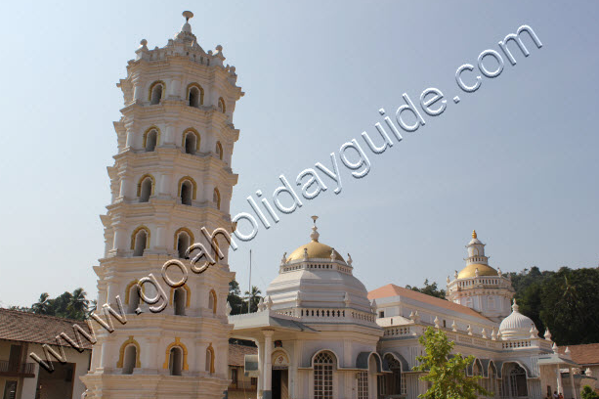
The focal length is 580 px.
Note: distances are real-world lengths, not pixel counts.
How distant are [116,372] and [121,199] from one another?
742 centimetres

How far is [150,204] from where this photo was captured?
25.4 metres

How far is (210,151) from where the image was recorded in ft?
90.0

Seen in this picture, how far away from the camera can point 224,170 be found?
27.9 m

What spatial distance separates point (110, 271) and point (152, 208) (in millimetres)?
3182

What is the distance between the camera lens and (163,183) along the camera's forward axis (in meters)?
25.9

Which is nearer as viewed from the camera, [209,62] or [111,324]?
[111,324]

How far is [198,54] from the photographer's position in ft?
94.9

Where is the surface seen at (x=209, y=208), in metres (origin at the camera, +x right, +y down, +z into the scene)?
(-4.00, 0.41, 26.02)

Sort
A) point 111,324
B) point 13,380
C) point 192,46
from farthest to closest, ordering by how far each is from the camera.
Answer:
point 13,380
point 192,46
point 111,324

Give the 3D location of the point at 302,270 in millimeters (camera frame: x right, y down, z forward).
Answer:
(174, 4278, 35291)

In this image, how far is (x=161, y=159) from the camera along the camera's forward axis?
26.3 m

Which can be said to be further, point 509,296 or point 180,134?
point 509,296

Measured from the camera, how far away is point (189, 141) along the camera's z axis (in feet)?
91.3

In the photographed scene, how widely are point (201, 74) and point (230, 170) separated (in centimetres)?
489

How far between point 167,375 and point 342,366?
11.3m

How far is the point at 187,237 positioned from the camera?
25949mm

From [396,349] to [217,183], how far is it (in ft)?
50.7

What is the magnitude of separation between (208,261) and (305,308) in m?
9.28

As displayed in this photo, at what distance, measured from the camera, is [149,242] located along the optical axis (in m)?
25.3

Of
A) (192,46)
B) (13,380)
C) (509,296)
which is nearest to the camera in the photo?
(192,46)

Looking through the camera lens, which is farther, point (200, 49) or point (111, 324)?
point (200, 49)

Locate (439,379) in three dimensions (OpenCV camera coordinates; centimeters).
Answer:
(666, 859, 2783)
